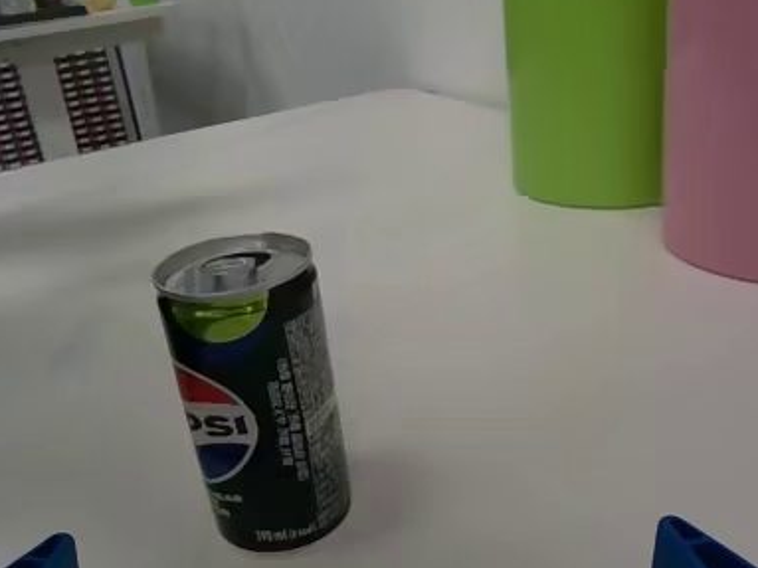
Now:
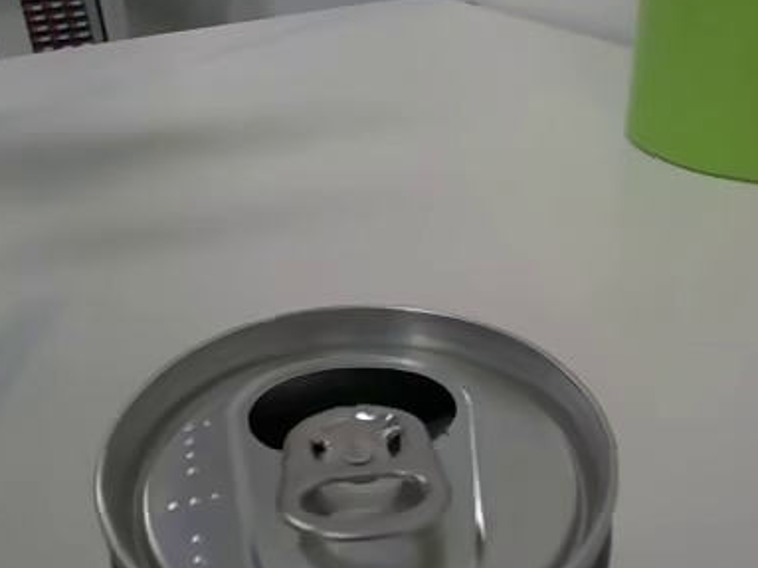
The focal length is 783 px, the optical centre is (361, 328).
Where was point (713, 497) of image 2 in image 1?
[485, 371]
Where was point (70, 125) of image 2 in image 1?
[116, 204]
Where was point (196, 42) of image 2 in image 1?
[211, 138]
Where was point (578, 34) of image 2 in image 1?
[506, 112]
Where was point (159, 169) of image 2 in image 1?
[180, 228]
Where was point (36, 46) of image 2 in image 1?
[80, 147]
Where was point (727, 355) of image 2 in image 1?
[524, 306]
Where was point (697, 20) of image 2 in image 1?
[536, 103]
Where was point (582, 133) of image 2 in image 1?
[483, 185]
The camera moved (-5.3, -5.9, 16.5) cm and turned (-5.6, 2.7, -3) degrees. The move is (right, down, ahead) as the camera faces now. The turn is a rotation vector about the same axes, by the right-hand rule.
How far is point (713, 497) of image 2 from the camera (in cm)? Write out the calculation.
Same point in image 1: (485, 371)
Lens distortion: small
With the camera's turn undone = (485, 371) rotated by (5.6, -2.7, 3) degrees = (447, 300)
Shift in x = 447 - 713 = -266 px
Pixels from centre = 447 - 361 = 86 px
Depth = (focal length * move right - pixels from centre * move ahead) / shift = (783 * (-5.3) - 86 * 16.5) / (-266) = (-4149.9 - 1419) / (-266) = -5568.9 / (-266) = 20.9 cm
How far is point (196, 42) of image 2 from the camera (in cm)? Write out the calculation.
Same point in image 1: (211, 138)
Lens distortion: small
With the camera's turn undone = (211, 138) rotated by (5.6, -2.7, 3) degrees = (180, 43)
Shift in x = 180 - 196 = -16 px
Pixels from centre = 180 - 361 = -181 px
Depth = (focal length * move right - pixels from centre * move ahead) / shift = (783 * (-5.3) - (-181) * 16.5) / (-16) = (-4149.9 - (-2986.5)) / (-16) = -1163.4 / (-16) = 72.7 cm
